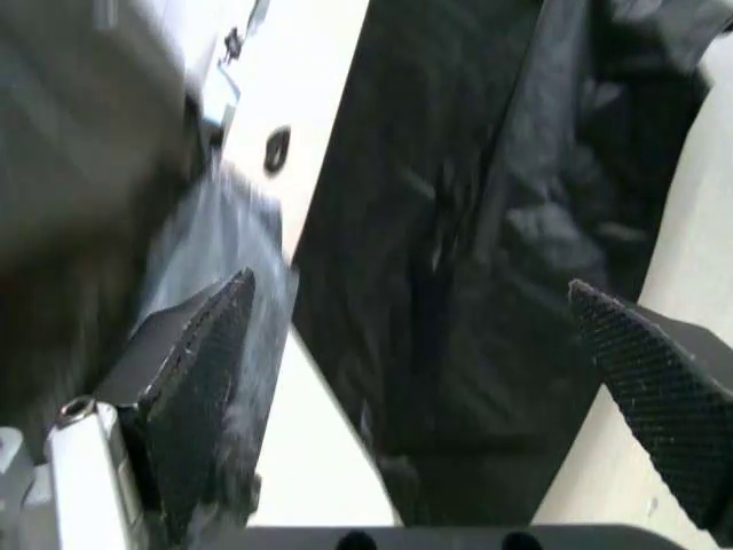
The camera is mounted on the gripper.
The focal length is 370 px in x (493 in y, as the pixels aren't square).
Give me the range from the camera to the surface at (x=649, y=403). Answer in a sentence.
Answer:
By my estimate, the surface at (x=649, y=403) is 87mm from the camera.
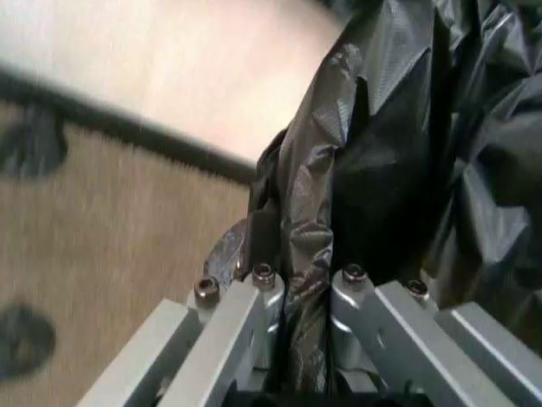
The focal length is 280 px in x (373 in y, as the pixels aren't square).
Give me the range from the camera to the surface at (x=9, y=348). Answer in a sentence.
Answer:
By my estimate, the surface at (x=9, y=348) is 290mm from the camera.
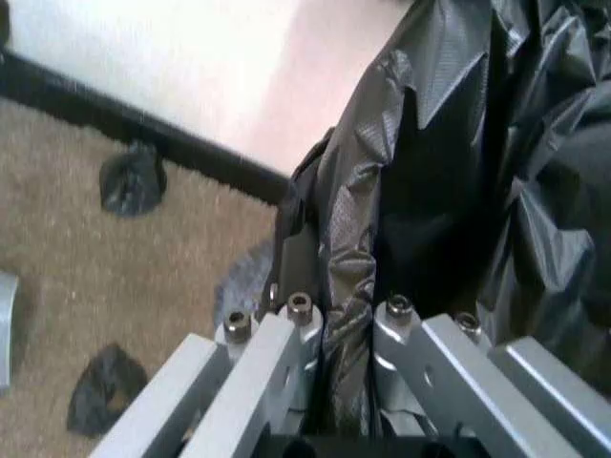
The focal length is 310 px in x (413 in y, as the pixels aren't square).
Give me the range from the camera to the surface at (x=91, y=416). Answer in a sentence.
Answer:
By my estimate, the surface at (x=91, y=416) is 285mm from the camera.
